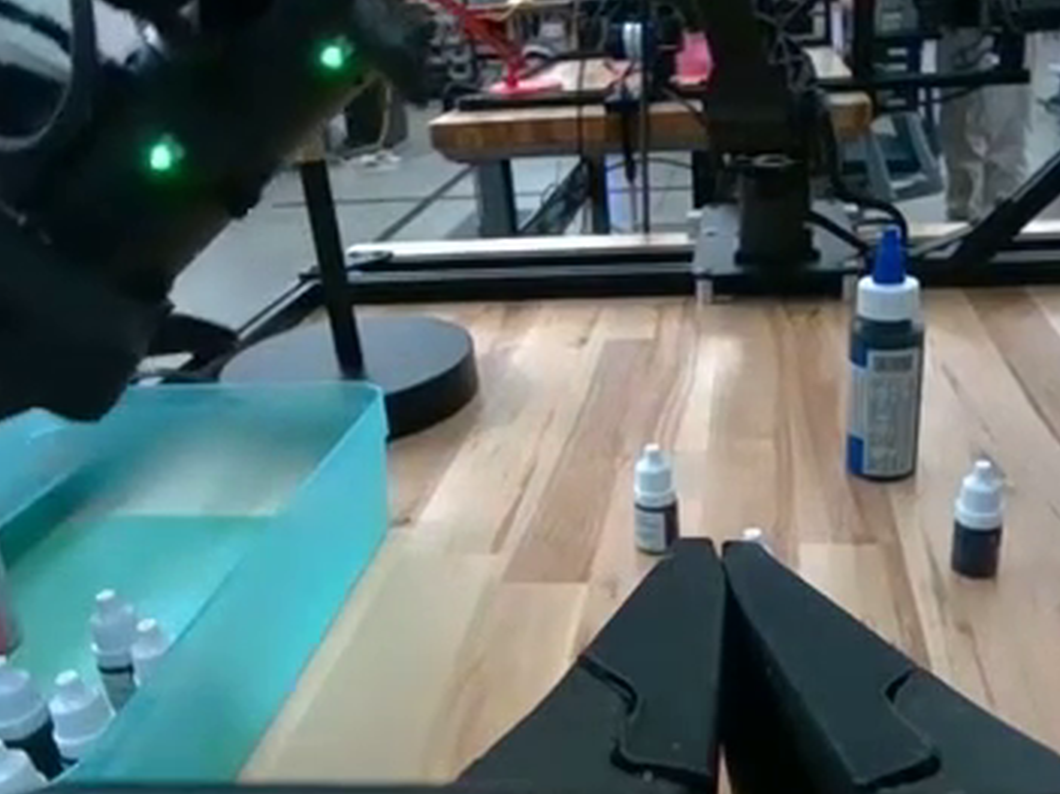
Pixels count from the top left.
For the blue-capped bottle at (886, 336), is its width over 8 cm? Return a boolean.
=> false
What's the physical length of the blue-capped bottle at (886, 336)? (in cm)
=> 11.9 cm
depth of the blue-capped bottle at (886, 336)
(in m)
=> 0.443 m
